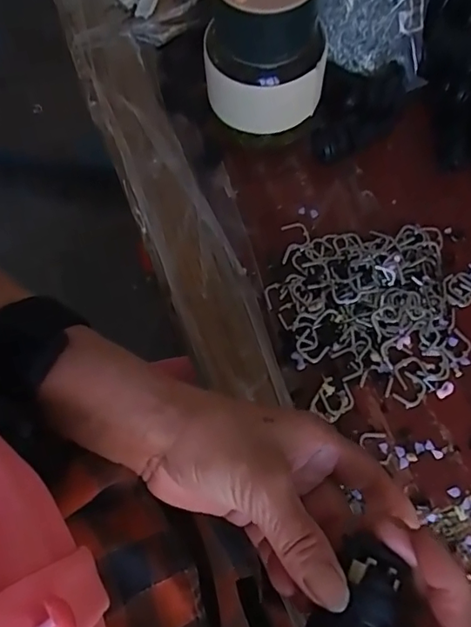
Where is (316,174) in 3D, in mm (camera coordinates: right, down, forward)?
(58, -100, 383)

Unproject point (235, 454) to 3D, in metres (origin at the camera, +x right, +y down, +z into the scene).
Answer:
(0.000, 0.055, 0.205)

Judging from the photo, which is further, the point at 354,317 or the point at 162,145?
the point at 162,145

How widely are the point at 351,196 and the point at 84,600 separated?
303mm

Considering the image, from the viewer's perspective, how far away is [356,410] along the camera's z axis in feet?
1.060

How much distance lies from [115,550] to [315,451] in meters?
0.111

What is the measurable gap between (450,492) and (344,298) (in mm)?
131

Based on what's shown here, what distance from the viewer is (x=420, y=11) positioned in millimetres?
351

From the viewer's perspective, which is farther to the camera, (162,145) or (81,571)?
(162,145)

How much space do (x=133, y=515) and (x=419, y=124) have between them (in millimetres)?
321

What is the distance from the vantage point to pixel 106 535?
0.257 metres

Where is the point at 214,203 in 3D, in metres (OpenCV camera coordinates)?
(-0.015, -0.078, 0.375)

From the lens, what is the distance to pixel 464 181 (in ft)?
1.225

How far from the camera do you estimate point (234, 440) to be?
210mm

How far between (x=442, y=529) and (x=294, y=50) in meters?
0.292

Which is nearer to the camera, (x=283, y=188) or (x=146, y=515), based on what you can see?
(x=146, y=515)

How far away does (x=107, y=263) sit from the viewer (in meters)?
1.462

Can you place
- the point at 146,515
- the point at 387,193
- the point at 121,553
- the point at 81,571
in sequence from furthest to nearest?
the point at 387,193 → the point at 146,515 → the point at 121,553 → the point at 81,571

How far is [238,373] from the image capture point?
319 millimetres

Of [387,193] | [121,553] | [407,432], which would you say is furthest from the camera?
[387,193]

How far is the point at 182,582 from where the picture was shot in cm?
28.4

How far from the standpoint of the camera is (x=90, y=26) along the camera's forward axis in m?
0.419

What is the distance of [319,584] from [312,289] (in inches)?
7.53
